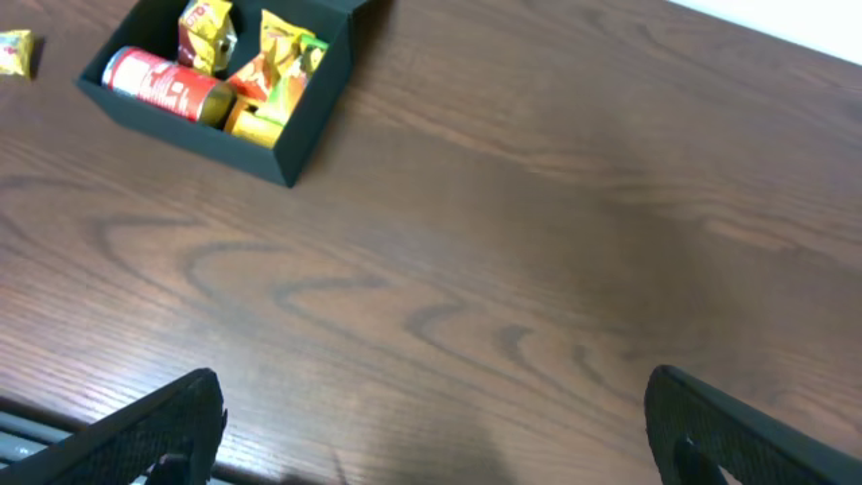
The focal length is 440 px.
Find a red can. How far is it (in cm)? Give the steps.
Pixel: (142, 74)
Opposite edges: (160, 107), (177, 65)
Size in the image = sqrt((177 - 160)**2 + (107 - 65)**2) = 45 px
Actual size ~ 4.5 cm
Distance = focal length * actual size / size in the image = 440 * 4.5 / 45 = 44.0 cm
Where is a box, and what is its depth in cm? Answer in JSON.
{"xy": [148, 31], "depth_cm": 45.0}
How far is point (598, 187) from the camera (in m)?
0.516
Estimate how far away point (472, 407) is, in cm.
42.1
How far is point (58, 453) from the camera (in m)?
0.062
